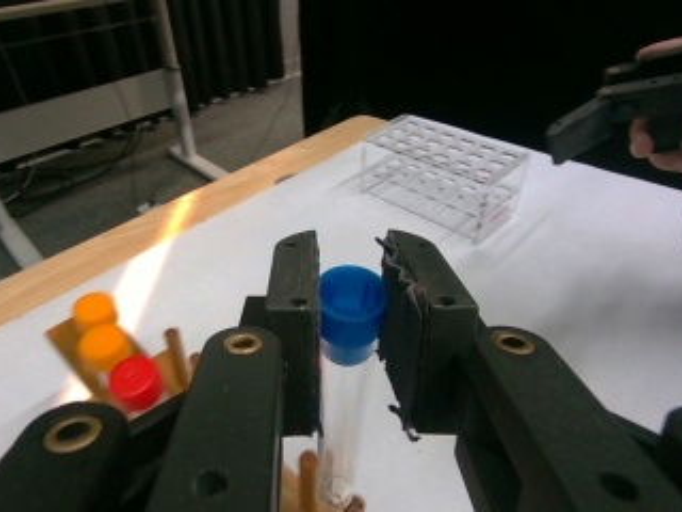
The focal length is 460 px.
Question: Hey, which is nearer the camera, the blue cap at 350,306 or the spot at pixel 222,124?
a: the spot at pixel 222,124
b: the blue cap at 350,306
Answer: b

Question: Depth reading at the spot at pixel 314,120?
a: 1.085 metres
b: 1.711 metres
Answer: b

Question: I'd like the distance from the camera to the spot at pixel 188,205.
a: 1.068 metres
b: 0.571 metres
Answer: b

